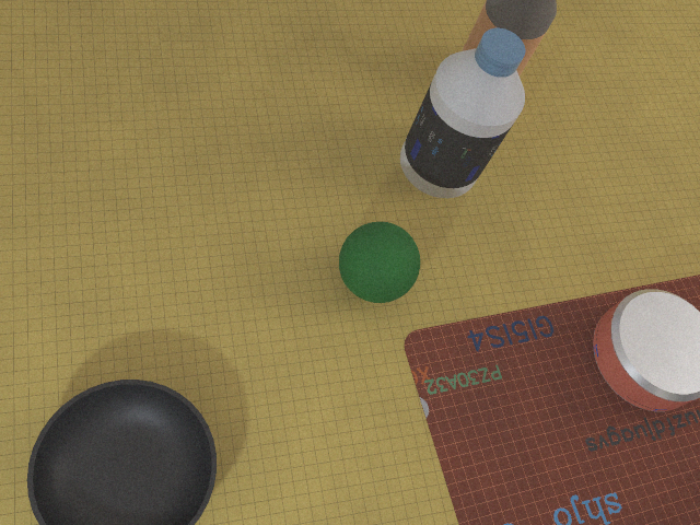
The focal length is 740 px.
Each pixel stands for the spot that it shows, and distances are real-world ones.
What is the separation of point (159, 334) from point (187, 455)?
8.5 cm

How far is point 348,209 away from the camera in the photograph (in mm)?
562

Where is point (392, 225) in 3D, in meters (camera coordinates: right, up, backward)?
(0.029, 0.025, -0.504)

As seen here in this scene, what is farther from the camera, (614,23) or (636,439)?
(614,23)

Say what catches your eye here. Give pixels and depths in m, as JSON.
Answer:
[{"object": "bottle", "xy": [465, 116], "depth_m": 0.499}, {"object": "bowl", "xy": [123, 458], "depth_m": 0.447}, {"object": "can", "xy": [651, 350], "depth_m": 0.519}, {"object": "ball", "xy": [380, 261], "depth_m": 0.486}]

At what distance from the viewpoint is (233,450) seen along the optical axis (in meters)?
0.47

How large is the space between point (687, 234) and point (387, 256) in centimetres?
28.9

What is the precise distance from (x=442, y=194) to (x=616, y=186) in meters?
0.16

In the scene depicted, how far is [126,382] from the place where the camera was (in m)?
0.44

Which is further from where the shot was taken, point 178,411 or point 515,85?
point 515,85

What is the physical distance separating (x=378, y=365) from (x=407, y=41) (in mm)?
302

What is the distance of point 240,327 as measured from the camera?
1.652 ft

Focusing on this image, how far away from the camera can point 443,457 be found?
49.1 cm

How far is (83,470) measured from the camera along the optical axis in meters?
0.44

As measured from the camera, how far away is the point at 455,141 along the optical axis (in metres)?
0.52

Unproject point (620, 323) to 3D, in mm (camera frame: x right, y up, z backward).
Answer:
(191, -43, -524)

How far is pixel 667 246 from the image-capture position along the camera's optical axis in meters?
0.61

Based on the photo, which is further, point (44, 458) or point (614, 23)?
point (614, 23)
